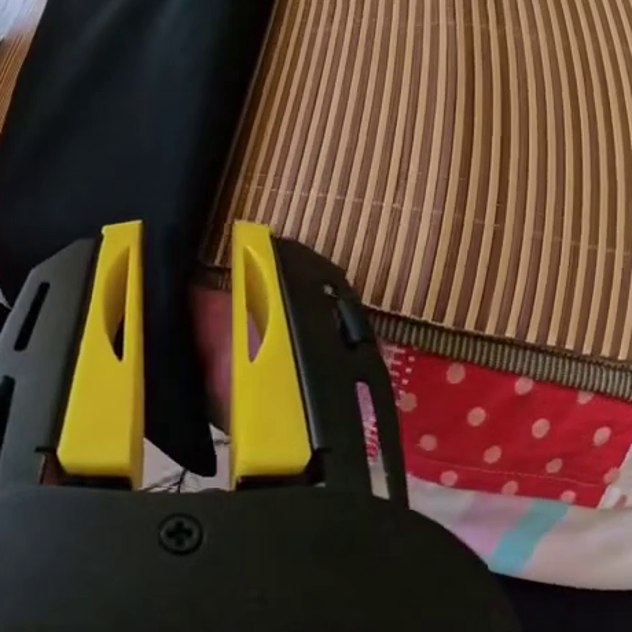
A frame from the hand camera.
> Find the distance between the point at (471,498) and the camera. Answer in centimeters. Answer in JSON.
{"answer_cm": 15.5}
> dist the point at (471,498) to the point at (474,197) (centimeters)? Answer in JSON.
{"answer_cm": 11.8}
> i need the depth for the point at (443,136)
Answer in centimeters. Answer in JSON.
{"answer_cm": 14.7}
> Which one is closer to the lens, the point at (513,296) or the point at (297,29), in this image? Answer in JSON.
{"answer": "point at (513,296)"}
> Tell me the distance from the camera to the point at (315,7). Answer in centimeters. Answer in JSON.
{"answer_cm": 16.8}
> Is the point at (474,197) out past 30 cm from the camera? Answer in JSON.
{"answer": false}
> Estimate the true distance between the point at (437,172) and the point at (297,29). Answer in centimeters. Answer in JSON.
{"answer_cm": 11.1}
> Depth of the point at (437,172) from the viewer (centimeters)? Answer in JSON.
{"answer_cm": 14.7}
